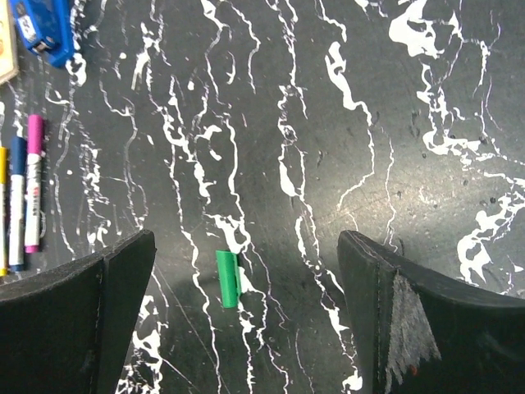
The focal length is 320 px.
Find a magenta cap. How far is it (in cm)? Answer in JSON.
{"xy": [35, 135], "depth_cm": 33.0}
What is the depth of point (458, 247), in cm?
19.1
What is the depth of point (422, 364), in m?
0.074
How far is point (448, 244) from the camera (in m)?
0.193
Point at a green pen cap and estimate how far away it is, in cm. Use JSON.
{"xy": [226, 258], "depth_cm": 23.6}
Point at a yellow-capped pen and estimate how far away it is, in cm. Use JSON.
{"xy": [4, 266], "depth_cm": 33.4}
